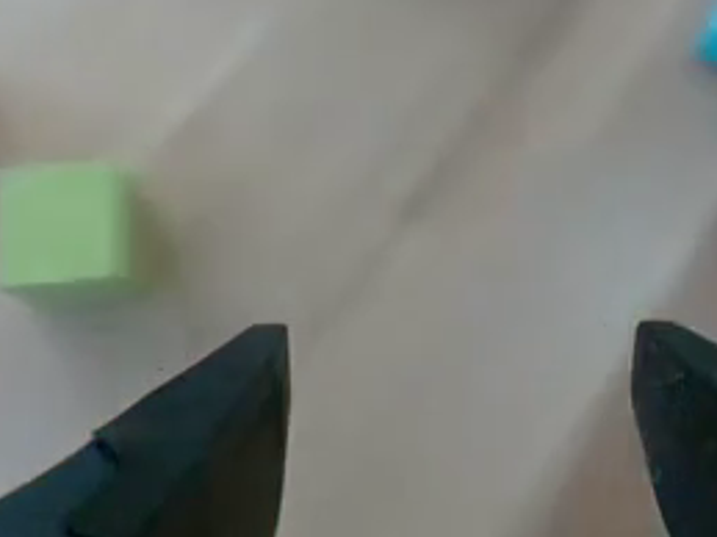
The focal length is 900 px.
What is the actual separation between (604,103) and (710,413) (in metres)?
0.18

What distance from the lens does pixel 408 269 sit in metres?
0.24

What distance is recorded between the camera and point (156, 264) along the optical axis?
24.3 cm

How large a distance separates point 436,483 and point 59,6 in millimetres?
172

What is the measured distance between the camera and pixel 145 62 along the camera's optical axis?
25.7 cm

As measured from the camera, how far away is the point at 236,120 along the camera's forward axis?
0.827 feet

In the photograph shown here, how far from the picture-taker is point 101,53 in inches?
10.13

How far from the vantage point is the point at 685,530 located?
0.09m

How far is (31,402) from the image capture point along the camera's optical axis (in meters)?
0.23

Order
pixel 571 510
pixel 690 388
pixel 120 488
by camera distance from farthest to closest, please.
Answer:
pixel 571 510 → pixel 690 388 → pixel 120 488

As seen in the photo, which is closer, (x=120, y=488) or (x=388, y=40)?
(x=120, y=488)

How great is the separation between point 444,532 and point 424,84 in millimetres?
122

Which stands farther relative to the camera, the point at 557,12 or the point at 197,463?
the point at 557,12

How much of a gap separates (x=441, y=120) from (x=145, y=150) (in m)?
0.08

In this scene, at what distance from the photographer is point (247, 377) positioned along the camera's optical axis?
89 millimetres

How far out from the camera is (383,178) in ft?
0.81

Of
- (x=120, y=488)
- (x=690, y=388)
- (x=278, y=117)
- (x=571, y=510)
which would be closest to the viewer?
(x=120, y=488)

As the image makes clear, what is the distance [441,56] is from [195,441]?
0.20 metres

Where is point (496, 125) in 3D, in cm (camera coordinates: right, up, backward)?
(3.9, 4.1, -25.1)

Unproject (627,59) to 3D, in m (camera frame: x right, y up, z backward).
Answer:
(0.078, 0.061, -0.255)

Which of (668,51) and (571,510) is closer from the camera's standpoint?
(571,510)

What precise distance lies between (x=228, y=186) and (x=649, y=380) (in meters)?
0.17

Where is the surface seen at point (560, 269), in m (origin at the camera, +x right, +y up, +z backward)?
(0.055, 0.000, -0.242)
